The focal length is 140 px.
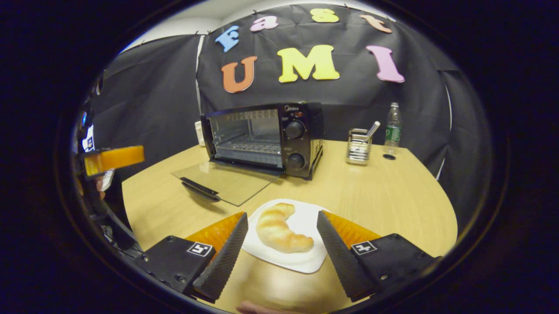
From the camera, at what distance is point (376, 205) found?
0.687 feet

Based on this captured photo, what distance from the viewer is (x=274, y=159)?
1.211 feet

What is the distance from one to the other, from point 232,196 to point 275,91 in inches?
27.65

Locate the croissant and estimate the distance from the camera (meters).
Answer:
(279, 231), 0.152 meters

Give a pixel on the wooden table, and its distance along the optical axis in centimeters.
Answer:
(384, 196), 22.7 centimeters

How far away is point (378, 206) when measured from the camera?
0.20 m

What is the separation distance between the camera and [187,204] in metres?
0.25

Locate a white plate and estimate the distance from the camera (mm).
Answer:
(301, 259), 124 mm

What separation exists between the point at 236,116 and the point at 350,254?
0.37 meters

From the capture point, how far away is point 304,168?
0.31 metres

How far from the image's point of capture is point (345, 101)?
1.925 feet

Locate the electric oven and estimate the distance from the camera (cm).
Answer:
[264,137], 52.0 cm

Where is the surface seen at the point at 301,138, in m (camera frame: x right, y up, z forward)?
(0.042, 0.049, 0.277)

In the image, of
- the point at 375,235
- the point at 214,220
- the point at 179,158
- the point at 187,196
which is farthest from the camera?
the point at 179,158

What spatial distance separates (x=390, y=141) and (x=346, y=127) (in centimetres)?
28.0

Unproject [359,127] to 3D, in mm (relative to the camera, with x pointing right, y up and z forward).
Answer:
(396, 187, 605)

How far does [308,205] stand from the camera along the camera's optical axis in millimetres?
229

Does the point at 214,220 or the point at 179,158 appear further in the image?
the point at 179,158

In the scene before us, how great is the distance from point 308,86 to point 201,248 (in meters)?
0.80

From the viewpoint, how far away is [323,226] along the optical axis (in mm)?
119

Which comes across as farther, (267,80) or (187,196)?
(267,80)
